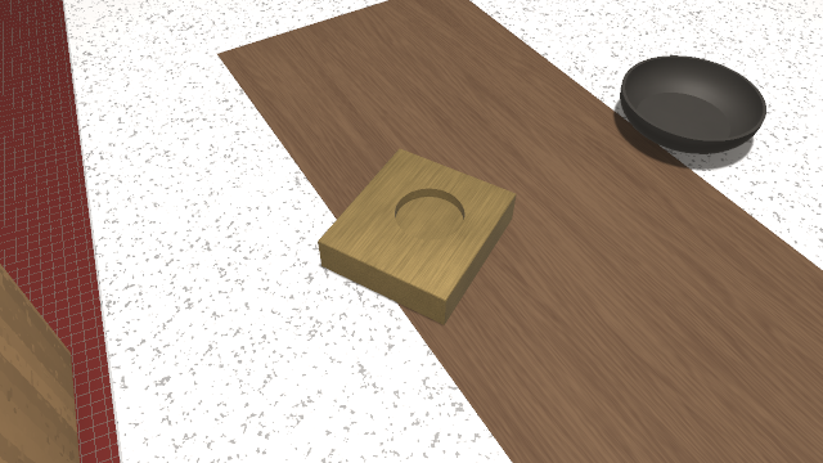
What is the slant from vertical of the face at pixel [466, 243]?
roughly 90 degrees
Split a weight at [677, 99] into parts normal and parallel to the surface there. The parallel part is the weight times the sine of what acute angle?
roughly 1 degree
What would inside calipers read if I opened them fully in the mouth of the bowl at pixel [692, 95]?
roughly 97mm
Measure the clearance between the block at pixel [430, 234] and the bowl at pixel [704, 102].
roughly 118mm
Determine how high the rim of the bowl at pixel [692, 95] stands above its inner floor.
roughly 23mm
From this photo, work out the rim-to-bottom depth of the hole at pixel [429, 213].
roughly 8mm
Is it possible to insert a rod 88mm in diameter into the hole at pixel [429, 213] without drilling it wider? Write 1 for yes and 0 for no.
0
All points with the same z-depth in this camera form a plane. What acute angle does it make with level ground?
roughly 41 degrees
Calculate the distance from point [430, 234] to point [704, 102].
roughly 262mm
